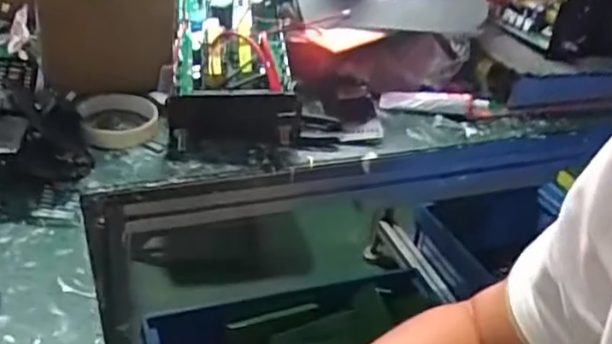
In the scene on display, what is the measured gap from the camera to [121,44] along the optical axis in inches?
26.94

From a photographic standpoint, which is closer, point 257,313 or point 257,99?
point 257,99

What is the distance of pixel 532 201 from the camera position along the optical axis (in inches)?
60.59

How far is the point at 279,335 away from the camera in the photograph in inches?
42.78

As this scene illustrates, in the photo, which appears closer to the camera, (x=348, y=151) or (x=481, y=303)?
(x=481, y=303)

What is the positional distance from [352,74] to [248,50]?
0.523ft

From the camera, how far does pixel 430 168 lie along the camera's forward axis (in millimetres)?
736

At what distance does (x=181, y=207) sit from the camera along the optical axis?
63.9 centimetres

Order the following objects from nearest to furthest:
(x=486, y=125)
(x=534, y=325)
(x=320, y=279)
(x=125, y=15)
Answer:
1. (x=534, y=325)
2. (x=125, y=15)
3. (x=486, y=125)
4. (x=320, y=279)

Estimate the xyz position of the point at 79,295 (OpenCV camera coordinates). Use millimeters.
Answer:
(-169, 92, 481)

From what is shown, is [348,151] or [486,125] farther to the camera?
[486,125]

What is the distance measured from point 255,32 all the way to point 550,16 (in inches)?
14.82

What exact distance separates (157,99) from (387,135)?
0.254 meters

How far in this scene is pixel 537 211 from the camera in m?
1.562

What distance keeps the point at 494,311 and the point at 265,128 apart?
31.5 centimetres

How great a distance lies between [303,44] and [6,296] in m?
0.419

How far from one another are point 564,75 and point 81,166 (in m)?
0.562

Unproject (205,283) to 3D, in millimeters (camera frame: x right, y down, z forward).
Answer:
(-233, 257, 1512)

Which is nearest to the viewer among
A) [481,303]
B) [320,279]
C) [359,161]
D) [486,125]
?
[481,303]

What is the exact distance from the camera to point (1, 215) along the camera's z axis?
21.43 inches

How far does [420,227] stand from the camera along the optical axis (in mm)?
1483

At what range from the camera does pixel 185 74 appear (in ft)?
2.374

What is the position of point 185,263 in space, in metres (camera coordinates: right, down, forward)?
(-0.269, 0.205, 1.460)
